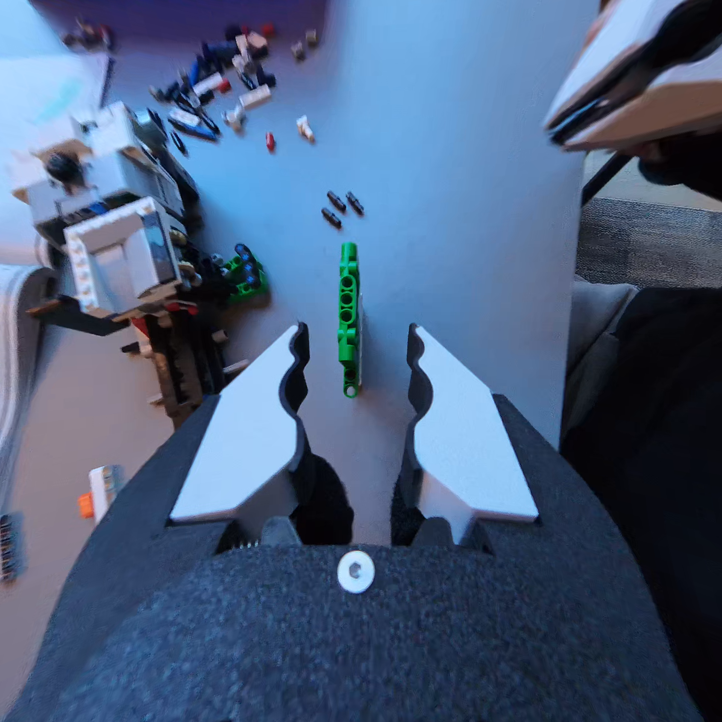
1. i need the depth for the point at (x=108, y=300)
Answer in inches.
The camera is 6.2 inches from the point at (x=108, y=300).
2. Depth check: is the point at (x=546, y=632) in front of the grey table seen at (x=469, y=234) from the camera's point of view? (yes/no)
Yes.
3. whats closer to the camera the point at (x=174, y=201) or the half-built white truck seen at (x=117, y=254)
The half-built white truck seen at (x=117, y=254) is nearer the lens.
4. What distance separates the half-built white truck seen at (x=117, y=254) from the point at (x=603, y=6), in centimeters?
roughly 79.2 centimeters
